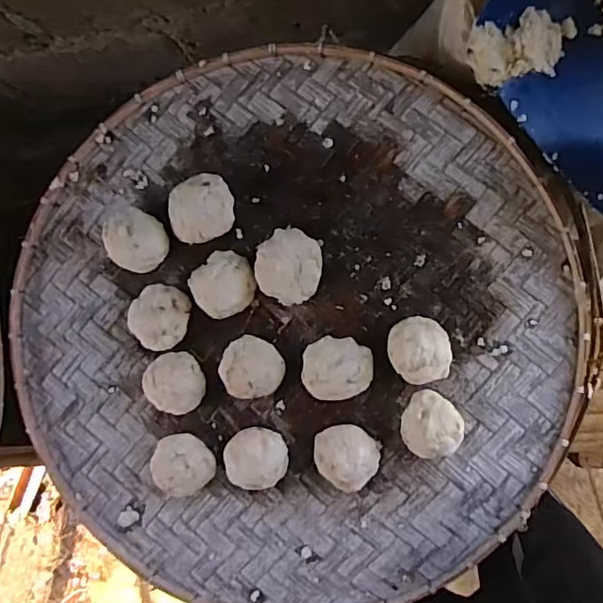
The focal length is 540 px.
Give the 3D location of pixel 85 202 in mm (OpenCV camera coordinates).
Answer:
(-296, -136, 745)

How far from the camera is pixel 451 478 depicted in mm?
651

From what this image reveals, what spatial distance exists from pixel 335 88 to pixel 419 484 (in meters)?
0.51

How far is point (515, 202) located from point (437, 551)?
44.1 centimetres

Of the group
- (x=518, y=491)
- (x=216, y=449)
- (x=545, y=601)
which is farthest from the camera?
(x=216, y=449)

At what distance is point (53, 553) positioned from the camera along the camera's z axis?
152.5 cm

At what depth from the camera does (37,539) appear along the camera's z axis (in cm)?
152.5

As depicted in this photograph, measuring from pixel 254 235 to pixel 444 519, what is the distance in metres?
0.43

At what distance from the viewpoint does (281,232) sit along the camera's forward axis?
0.66 meters

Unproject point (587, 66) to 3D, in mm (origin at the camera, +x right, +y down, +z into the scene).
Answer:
(342, -281, 626)

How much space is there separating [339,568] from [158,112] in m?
0.64

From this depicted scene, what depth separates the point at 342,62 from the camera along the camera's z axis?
681 millimetres

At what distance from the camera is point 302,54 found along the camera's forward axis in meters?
0.69

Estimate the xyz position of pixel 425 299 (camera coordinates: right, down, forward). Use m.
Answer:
(0.152, -0.002, 0.650)

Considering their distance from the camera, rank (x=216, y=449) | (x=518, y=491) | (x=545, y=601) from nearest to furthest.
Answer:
(x=545, y=601), (x=518, y=491), (x=216, y=449)

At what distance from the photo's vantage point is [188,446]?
68.1cm

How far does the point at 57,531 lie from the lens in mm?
1510

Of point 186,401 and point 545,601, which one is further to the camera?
point 186,401

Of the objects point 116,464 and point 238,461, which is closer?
point 238,461

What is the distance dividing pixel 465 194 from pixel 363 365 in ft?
0.80

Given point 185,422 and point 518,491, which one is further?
point 185,422

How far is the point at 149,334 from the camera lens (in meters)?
0.69

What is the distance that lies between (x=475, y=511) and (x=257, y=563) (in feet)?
0.94
